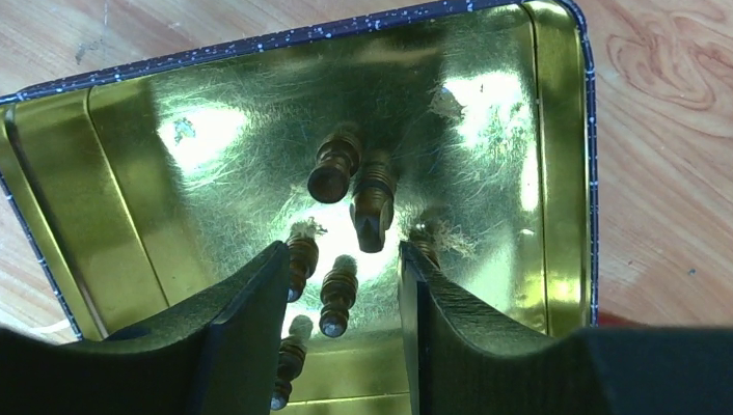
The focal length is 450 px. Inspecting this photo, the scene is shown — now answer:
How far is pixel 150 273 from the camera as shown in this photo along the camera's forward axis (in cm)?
19.4

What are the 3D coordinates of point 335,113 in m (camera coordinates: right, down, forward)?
(-0.011, -0.035, 0.165)

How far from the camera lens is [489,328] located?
0.254 ft

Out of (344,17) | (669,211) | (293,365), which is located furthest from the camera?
(293,365)

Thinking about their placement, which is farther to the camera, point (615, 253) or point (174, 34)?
point (615, 253)

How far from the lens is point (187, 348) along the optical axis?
63 mm

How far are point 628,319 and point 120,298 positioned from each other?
0.215 m

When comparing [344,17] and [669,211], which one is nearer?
[344,17]

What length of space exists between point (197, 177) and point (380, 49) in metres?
0.089

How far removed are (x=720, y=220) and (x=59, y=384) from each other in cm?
21.8

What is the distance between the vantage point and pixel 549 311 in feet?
0.632

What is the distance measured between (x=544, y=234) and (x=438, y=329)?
0.115m

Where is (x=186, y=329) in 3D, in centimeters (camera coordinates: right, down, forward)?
(-3.1, 2.1, 7.6)

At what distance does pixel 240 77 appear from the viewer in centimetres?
16.1

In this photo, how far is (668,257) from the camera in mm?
187

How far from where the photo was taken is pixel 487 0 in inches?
4.18

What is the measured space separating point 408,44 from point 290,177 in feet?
0.226

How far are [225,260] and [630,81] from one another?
176mm

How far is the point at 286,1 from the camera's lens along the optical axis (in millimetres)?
155

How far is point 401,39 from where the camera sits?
0.150 metres

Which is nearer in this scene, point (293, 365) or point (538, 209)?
point (538, 209)

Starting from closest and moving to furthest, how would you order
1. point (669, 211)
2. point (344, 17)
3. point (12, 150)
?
point (12, 150) → point (344, 17) → point (669, 211)

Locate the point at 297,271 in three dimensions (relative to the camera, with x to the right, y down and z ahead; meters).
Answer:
(-0.027, 0.025, 0.175)
